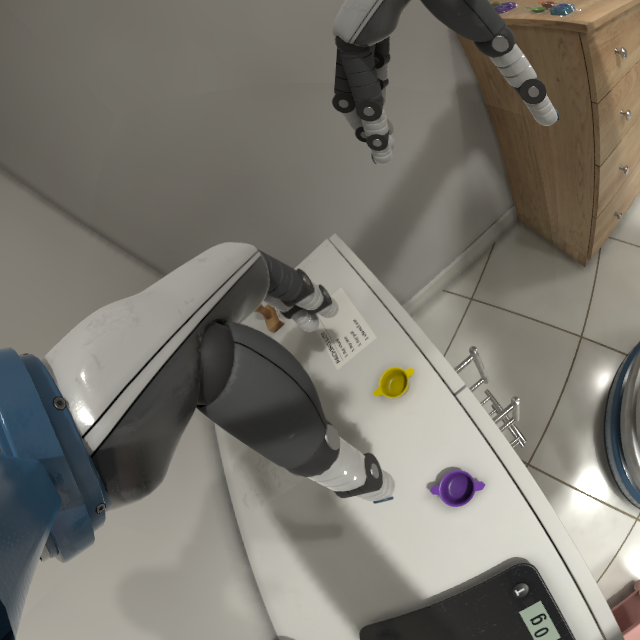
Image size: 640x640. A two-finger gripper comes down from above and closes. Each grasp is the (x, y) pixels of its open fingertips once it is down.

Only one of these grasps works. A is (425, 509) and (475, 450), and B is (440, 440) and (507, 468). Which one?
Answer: A

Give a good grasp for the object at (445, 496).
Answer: [[451, 462], [467, 513]]

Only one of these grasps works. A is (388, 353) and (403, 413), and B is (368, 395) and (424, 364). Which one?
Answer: B

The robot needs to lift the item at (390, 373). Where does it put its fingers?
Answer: [[384, 369], [397, 385]]

